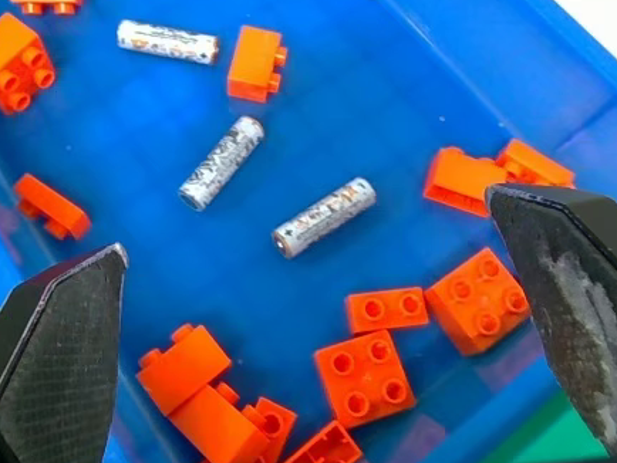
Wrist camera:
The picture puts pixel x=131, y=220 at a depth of 216 millimetres.
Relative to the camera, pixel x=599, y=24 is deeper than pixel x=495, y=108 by 49 millimetres.
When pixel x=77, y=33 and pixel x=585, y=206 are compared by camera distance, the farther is pixel x=77, y=33.
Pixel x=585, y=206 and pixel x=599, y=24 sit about 280 millimetres from each other.
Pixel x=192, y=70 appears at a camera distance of 245 millimetres.
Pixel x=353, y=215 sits 229 millimetres from the camera.
